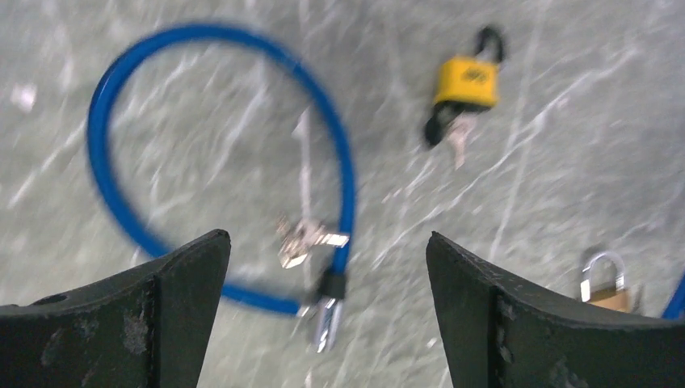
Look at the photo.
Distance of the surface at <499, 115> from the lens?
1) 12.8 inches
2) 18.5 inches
1) 12.8 inches

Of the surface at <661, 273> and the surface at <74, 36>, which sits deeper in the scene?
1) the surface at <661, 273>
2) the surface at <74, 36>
1) the surface at <661, 273>

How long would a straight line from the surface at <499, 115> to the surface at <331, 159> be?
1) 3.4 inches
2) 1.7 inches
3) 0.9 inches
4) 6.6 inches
4) 6.6 inches

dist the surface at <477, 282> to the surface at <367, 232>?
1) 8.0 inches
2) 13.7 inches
1) 8.0 inches

